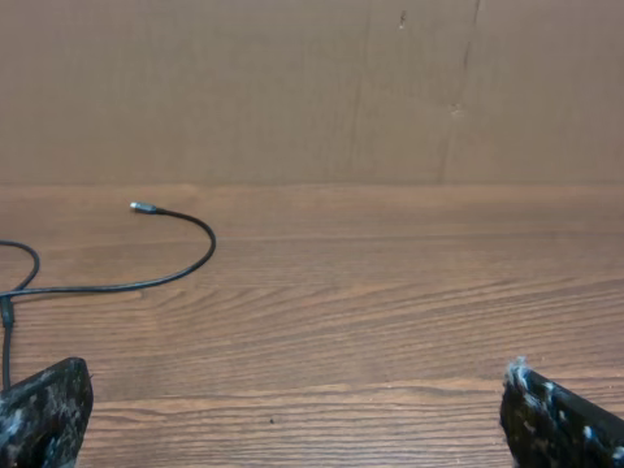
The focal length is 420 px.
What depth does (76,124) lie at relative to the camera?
550 mm

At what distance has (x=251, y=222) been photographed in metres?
0.52

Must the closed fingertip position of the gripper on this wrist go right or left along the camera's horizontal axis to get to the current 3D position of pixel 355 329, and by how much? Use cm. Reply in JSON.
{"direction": "right", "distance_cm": 4.0}

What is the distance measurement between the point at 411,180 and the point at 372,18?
9.19 inches

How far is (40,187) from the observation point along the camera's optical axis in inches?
22.37

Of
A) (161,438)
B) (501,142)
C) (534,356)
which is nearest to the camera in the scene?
(161,438)

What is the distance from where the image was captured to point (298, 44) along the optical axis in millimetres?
541

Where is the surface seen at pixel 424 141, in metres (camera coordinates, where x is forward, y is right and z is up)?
(0.622, 0.164, 0.136)

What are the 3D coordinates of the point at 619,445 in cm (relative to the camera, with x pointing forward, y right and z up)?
(6.2, 4.5, -3.1)

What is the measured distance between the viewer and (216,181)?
0.61 meters

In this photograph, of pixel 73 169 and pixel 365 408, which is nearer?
pixel 365 408

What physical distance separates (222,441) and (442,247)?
32.7cm

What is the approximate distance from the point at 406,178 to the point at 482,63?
187mm

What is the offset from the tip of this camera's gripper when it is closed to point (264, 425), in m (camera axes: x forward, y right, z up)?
(0.181, -0.028, -0.092)

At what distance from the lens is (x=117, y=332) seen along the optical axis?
34.1 cm

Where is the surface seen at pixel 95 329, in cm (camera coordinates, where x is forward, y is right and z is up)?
(34.2, -17.8, -7.9)

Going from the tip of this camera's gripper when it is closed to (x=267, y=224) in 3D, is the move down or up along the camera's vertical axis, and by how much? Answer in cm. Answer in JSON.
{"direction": "up", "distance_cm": 4.6}

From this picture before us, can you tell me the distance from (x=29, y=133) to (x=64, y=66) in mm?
104

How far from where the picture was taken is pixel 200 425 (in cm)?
27.3

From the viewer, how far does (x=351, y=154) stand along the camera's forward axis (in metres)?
0.62

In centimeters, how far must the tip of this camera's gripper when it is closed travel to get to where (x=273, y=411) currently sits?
21.1

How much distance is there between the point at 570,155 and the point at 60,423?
75.4cm

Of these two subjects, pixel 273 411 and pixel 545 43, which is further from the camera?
pixel 545 43

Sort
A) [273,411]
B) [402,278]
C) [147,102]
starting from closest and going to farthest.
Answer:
[273,411] → [402,278] → [147,102]

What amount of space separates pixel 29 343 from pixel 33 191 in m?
0.32

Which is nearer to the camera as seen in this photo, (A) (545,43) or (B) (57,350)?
(B) (57,350)

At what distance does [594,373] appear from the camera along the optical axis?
335mm
